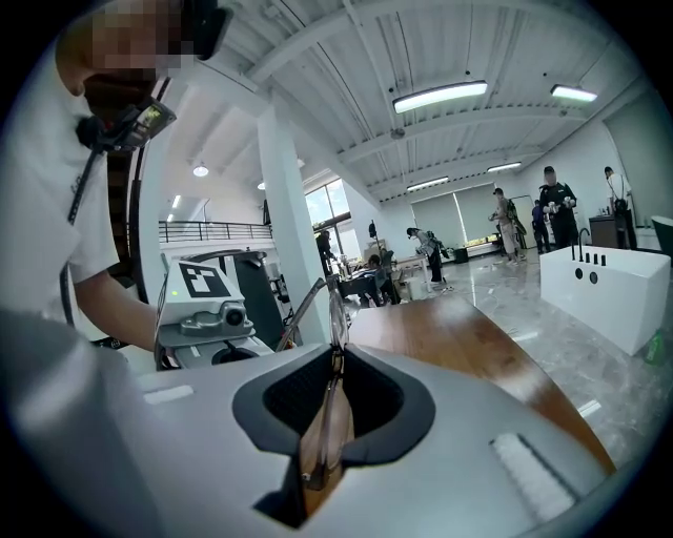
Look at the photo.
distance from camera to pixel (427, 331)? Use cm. Roughly 53.3 cm.
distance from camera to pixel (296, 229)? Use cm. Roughly 106.9 cm.
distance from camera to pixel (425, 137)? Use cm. Roughly 222.2 cm.
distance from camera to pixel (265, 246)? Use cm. Roughly 754.5 cm.
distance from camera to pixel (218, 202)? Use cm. Roughly 527.9 cm.
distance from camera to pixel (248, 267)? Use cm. Roughly 115.0 cm.
